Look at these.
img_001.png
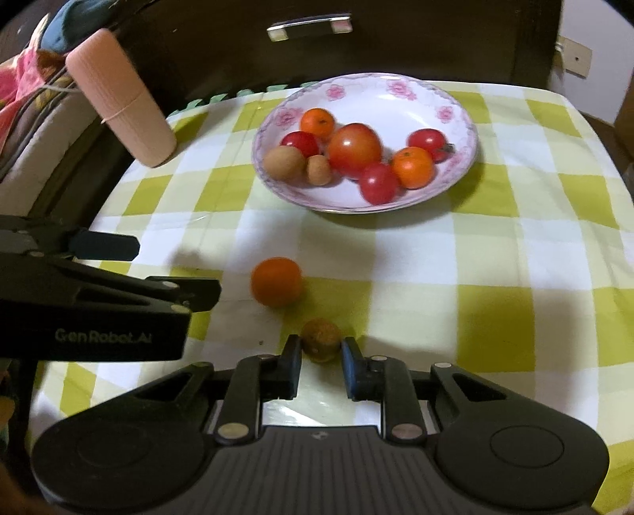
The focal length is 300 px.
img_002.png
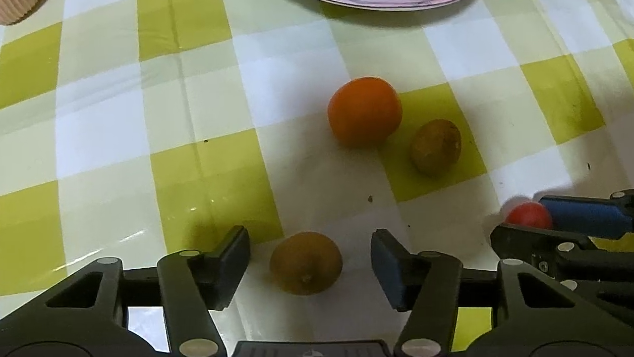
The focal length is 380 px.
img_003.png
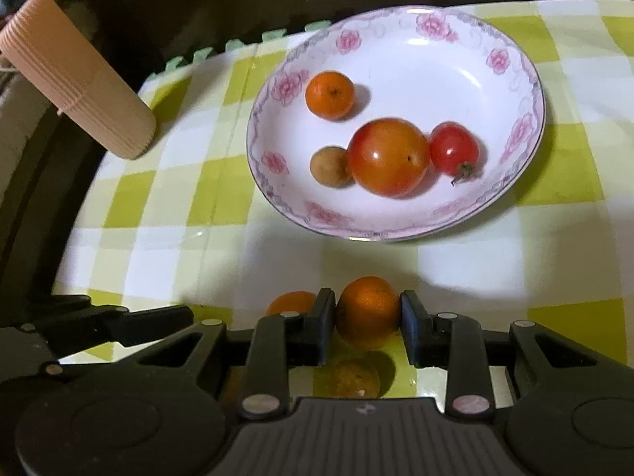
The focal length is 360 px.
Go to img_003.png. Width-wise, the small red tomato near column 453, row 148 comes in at 0.027 metres.
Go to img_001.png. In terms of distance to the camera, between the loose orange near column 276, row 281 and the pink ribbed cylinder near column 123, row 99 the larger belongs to the pink ribbed cylinder.
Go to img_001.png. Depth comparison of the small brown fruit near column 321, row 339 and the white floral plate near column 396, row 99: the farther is the white floral plate.
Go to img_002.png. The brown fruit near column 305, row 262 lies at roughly 0.152 metres from the camera.
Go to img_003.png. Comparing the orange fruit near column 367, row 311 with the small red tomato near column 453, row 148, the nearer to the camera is the orange fruit.
